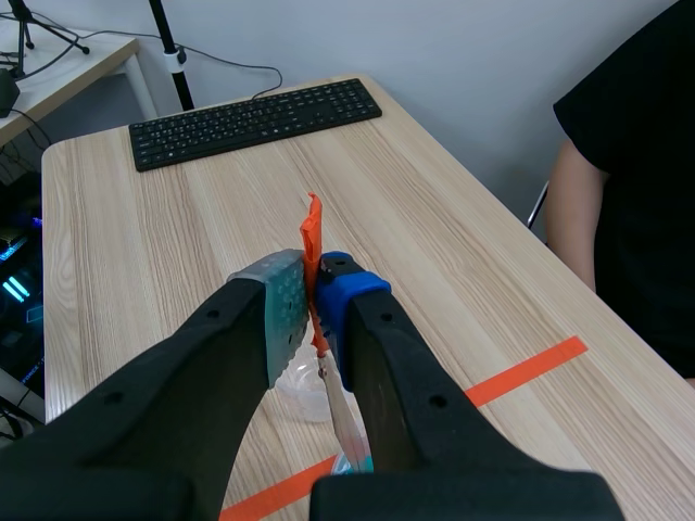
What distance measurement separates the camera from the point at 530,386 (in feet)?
1.45

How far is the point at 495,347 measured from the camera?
47.2 cm

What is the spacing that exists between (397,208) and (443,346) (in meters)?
0.23

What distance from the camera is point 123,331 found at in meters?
0.48

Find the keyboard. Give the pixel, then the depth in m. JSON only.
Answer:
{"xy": [255, 121], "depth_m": 0.736}

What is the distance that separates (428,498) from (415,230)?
55.5cm

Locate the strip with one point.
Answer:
[344, 417]

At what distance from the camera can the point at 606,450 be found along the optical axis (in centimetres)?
40.0

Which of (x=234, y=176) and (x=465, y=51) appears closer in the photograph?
(x=234, y=176)

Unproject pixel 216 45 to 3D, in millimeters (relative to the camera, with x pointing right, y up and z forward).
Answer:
(-299, 465, 916)

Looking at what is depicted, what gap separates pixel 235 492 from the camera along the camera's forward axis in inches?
14.87

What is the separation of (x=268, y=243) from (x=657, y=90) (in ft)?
1.77

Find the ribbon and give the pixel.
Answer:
[312, 244]

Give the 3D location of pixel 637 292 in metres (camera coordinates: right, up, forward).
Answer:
(0.398, -0.048, 0.588)

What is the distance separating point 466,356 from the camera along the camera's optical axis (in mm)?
465

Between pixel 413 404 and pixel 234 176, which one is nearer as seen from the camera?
pixel 413 404

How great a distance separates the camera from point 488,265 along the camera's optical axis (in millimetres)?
549

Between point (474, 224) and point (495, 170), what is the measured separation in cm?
42.2

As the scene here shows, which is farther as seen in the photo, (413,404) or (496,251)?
(496,251)

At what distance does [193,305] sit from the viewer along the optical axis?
509 millimetres
